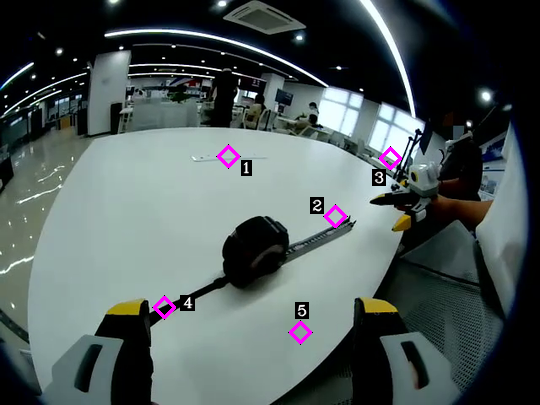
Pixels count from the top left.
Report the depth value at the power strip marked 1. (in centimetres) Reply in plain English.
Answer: The power strip marked 1 has a depth from the camera of 59.4cm.
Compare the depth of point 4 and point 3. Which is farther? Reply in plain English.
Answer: Between point 4 and point 3, the more distant from the lens is point 3.
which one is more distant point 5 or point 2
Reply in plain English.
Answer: Between point 5 and point 2, the greater distance from the camera belongs to point 2.
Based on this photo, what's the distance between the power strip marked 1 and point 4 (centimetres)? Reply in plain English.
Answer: The distance of the power strip marked 1 from point 4 is about 52.6cm.
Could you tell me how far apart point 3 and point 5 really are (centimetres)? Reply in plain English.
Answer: The real-world distance between point 3 and point 5 is approximately 541.0cm.
